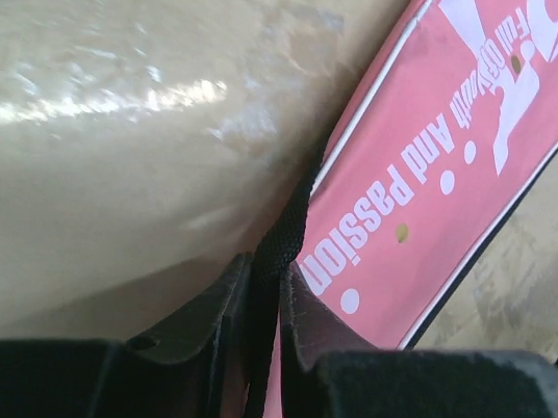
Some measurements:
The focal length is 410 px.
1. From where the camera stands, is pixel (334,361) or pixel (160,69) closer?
Pixel (334,361)
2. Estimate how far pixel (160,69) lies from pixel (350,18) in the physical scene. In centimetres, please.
10.4 cm
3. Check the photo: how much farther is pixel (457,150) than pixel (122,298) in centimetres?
9.2 cm
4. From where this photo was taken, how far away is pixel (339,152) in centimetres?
19.4 cm
